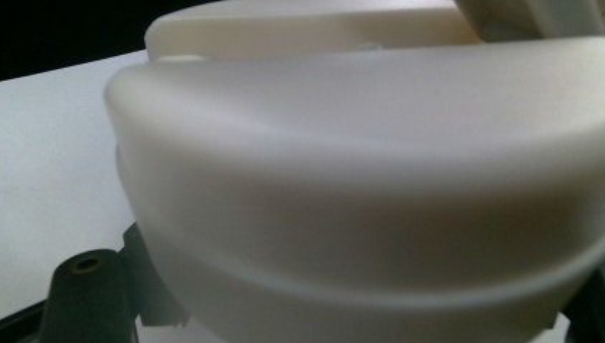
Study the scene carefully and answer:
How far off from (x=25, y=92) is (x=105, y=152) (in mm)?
161

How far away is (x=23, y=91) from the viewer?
12.15 inches

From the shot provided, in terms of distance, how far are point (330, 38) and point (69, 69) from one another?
14.77 inches

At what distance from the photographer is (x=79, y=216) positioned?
17.6 centimetres

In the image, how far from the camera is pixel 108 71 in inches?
14.06

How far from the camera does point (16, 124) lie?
0.256 m

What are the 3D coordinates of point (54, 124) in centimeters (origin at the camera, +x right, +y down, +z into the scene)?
(-20.5, -3.9, 25.7)

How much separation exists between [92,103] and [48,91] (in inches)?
2.45

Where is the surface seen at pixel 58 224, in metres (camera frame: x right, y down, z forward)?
(-0.135, 0.029, 0.172)

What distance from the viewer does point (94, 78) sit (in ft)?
1.117

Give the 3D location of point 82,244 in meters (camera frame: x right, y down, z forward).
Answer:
(-0.113, 0.038, 0.161)

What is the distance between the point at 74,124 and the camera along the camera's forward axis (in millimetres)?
258

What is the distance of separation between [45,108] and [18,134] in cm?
4.6

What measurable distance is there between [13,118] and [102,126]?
7.9cm

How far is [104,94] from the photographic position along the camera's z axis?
306 mm

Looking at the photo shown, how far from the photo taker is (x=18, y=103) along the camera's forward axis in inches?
11.31

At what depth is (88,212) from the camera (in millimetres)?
179
